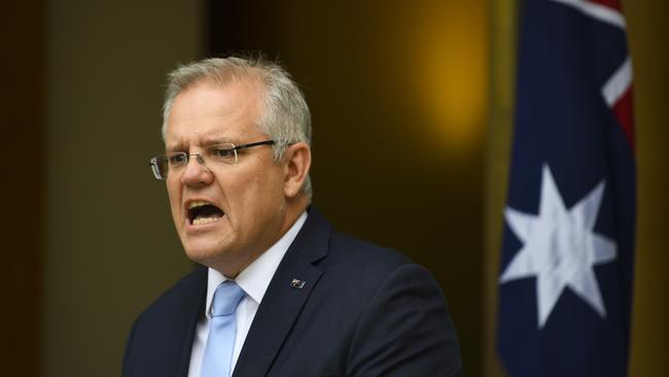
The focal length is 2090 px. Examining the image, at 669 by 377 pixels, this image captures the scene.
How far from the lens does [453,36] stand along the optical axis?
9117 millimetres

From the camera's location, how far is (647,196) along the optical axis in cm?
769

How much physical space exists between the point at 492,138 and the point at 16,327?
7.87 ft

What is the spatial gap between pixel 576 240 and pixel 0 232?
10.7 ft

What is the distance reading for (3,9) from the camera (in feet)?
30.3

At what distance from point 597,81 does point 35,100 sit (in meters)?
3.27

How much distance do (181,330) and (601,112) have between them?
7.24 feet

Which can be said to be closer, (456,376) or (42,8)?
(456,376)

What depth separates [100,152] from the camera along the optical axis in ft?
31.3

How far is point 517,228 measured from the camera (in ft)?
23.1

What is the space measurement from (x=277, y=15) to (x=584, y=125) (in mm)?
2908

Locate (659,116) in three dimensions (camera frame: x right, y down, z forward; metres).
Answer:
(1.19, -0.26, 7.70)

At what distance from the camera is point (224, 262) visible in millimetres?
4965

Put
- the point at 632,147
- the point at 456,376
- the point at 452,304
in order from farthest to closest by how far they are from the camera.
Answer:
the point at 452,304 > the point at 632,147 > the point at 456,376

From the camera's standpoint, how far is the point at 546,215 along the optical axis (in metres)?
6.94

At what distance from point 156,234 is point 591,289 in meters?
3.23

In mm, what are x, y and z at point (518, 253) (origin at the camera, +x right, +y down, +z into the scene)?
(617, 219, 7031)

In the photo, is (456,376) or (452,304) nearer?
(456,376)

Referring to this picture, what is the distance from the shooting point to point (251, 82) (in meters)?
5.02

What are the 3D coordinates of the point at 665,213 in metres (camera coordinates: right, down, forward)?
(1.22, 0.09, 7.70)

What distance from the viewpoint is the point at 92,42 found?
375 inches

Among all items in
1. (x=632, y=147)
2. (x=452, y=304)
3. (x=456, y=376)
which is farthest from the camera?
(x=452, y=304)
